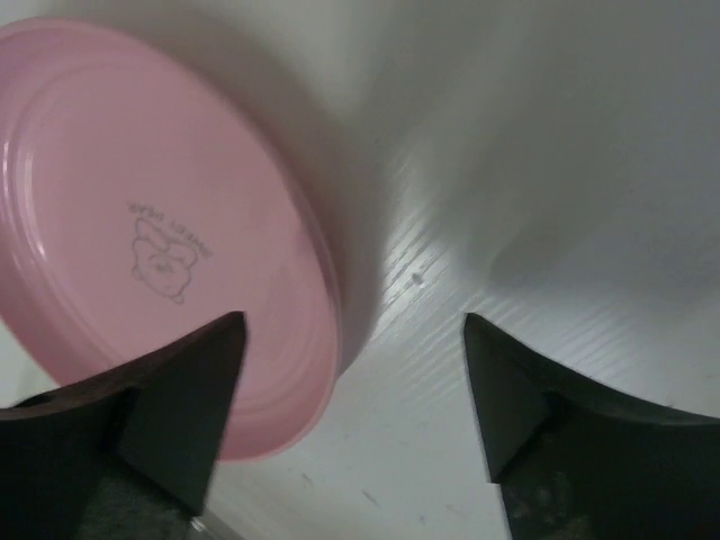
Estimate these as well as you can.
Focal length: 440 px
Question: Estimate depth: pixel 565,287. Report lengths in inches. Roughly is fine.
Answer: 6 inches, roughly.

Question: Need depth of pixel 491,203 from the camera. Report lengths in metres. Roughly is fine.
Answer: Maybe 0.15 metres.

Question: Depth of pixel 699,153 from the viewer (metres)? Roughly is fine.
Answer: 0.12 metres, roughly.

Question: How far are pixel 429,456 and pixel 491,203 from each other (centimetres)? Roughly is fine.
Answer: Somewhere around 12 centimetres.

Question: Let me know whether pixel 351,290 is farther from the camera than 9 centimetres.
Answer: Yes.

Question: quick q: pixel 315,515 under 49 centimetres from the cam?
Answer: Yes.

